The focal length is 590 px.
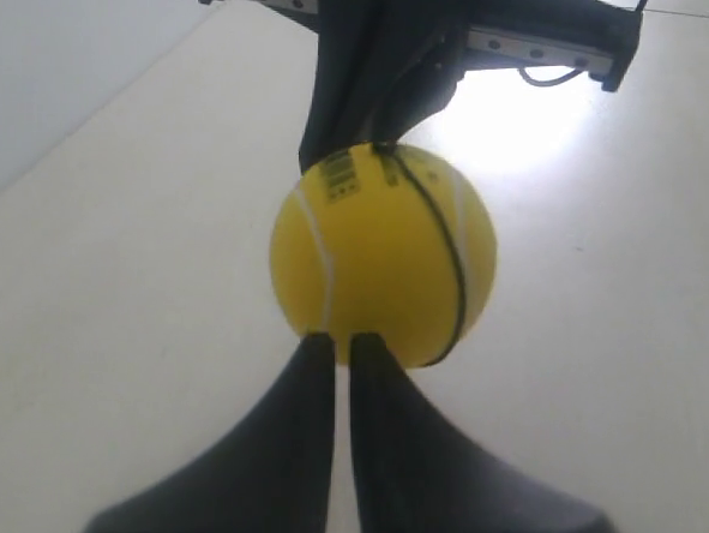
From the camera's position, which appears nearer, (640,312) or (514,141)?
(640,312)

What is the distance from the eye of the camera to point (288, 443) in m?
0.074

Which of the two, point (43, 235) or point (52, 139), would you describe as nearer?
point (43, 235)

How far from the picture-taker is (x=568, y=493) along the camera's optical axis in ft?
0.783

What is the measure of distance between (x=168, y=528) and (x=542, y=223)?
346mm

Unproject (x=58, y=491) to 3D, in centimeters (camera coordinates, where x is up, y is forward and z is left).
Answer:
(-8.8, 23.7, 11.6)

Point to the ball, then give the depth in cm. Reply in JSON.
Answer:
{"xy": [380, 257], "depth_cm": 12.7}

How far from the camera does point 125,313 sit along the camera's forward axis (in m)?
0.308

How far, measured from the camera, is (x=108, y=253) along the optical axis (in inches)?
13.52

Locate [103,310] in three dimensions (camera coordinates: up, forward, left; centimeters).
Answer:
(-2.3, 31.0, 13.1)

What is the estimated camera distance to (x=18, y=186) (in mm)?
394

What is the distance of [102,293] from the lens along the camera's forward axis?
319 mm

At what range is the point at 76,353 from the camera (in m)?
0.289

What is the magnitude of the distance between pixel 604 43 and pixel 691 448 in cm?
17.4

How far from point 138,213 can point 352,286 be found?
0.932 feet

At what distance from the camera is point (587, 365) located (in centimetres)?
28.6

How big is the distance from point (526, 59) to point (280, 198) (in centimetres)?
22.3

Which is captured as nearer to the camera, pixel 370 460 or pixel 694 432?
pixel 370 460
